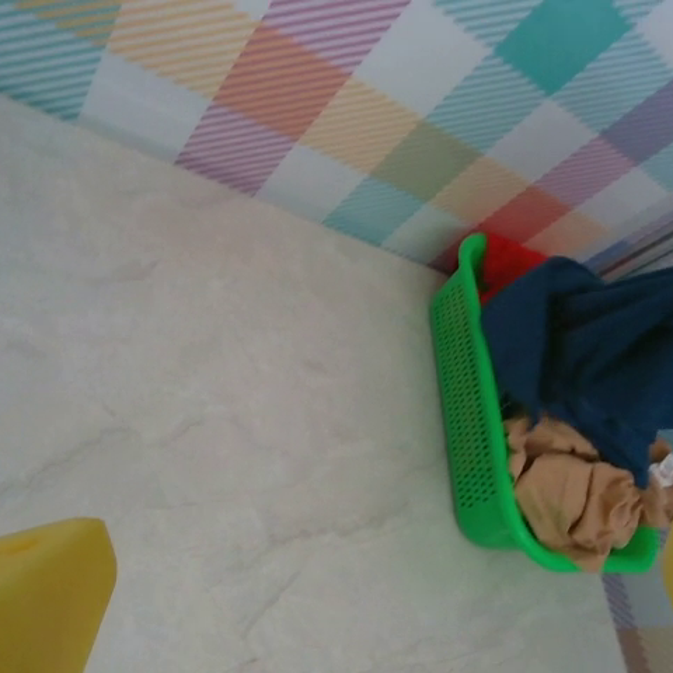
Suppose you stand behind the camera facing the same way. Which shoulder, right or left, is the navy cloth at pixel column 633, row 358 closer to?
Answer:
Right.
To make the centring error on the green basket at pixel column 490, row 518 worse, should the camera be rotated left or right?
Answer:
Left.
